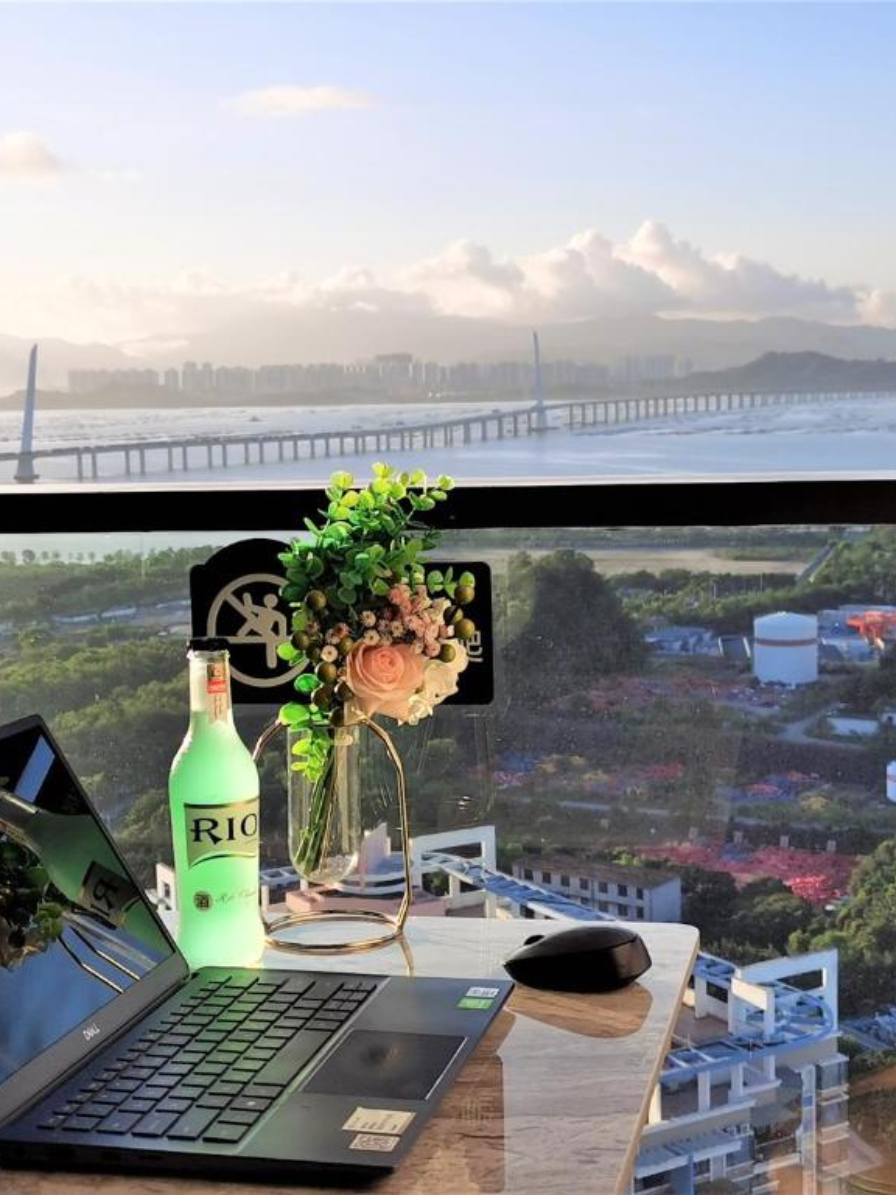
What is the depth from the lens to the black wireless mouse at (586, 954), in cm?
126.3
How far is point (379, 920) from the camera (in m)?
1.464
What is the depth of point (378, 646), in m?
1.397
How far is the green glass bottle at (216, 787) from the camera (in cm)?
129.2
